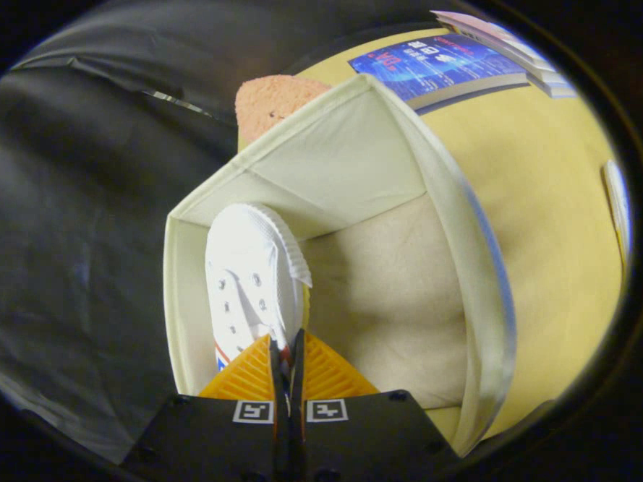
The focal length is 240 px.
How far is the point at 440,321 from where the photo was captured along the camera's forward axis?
18.4 centimetres

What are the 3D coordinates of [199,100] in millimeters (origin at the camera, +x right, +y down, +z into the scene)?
(-306, -440, 467)

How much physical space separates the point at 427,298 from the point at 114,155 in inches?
22.94

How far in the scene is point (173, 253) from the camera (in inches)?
6.36

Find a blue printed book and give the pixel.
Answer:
(435,63)

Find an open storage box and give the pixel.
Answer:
[463,266]

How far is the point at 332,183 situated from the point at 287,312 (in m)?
0.104

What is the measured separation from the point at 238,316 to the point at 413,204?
19.5cm

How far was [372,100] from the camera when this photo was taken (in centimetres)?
9.4

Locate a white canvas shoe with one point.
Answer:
(252, 280)

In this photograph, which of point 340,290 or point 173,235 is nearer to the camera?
point 173,235

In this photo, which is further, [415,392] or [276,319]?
[415,392]

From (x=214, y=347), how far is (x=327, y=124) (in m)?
0.197

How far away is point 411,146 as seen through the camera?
0.434 ft

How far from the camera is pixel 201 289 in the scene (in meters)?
0.173

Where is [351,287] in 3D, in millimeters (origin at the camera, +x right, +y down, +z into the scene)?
(31, 55, 238)

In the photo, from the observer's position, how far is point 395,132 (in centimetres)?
12.0

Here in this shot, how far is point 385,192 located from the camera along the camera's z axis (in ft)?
0.638

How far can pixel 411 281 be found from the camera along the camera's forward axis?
8.23 inches

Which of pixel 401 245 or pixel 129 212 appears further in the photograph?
pixel 129 212
